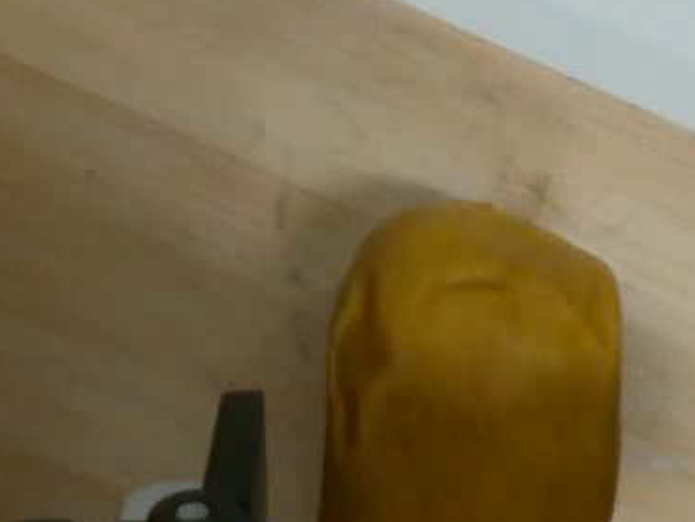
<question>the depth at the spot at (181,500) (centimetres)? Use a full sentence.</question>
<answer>The z-distance from the camera to the spot at (181,500) is 13.9 cm.</answer>
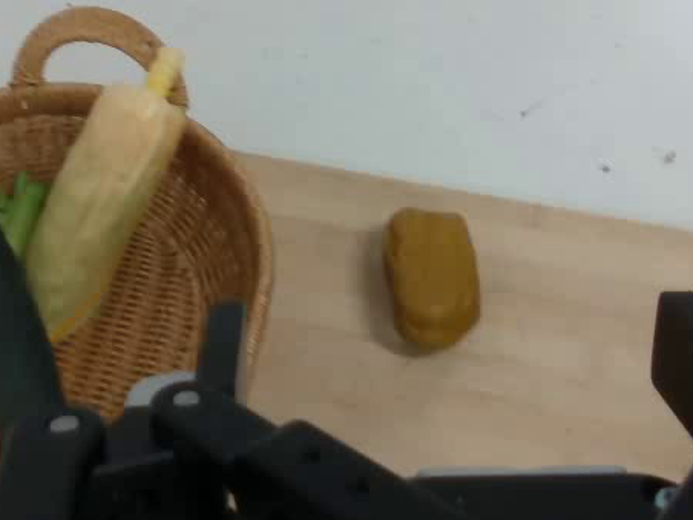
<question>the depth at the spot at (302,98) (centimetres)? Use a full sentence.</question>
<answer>The z-distance from the camera to the spot at (302,98) is 68.5 cm.</answer>
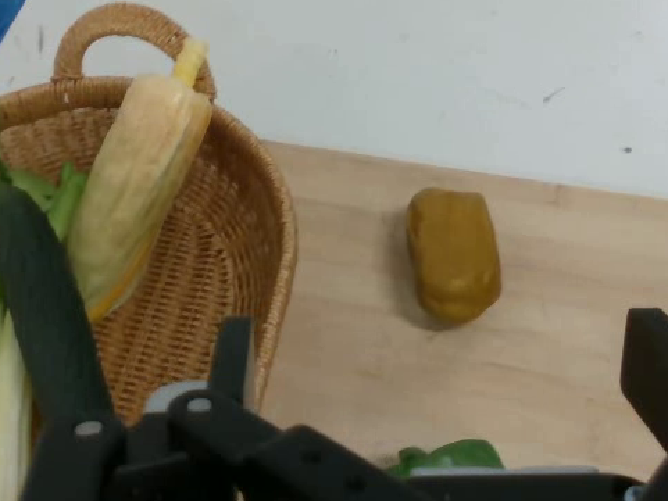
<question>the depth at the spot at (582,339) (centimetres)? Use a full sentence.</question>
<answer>The z-distance from the camera to the spot at (582,339) is 52.7 cm.</answer>
